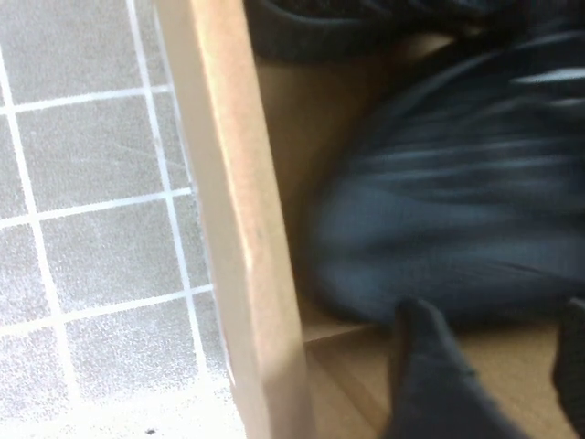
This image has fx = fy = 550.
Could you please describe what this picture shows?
A blurry close-up shows dark, shiny items inside what looks like an open cardboard box, with a grey surface marked by a grid of white lines to the left and dark gripper parts at the bottom right.
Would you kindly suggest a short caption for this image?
Dark items in an open box beside a gridded surface
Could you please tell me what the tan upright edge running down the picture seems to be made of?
Cardboard, it seems
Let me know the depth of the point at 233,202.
Approximately 0.095 m.
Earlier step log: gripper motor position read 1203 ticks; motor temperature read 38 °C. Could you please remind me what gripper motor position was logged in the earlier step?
1203 ticks
